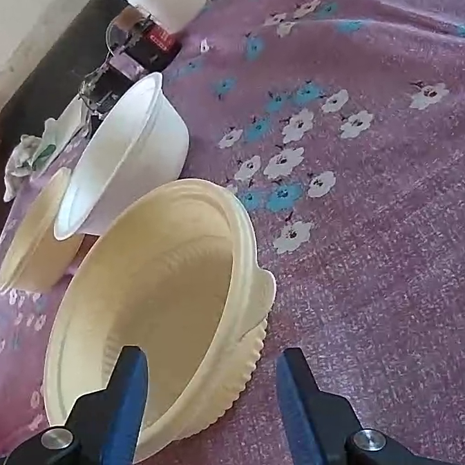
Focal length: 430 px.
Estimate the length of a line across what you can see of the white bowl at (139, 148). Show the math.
Real size ≈ 11.0 cm
Edges: (82, 233), (171, 104)
Apparent size = √((171 − 82)² + (233 − 104)²) = 157 px
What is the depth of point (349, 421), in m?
0.083
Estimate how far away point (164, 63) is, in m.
0.505
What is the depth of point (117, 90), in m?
0.538
